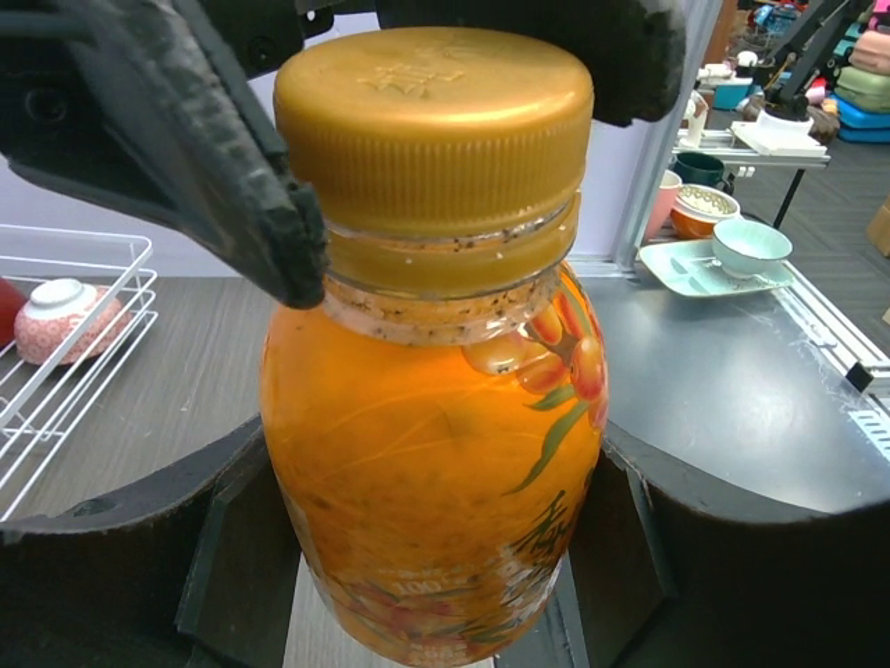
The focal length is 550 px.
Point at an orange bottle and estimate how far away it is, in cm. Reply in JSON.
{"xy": [437, 400], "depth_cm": 7.6}
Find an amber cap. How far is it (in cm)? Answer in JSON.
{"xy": [427, 132], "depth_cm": 5.6}
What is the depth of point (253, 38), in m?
0.109
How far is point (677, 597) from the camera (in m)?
0.070
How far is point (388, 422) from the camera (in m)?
0.077
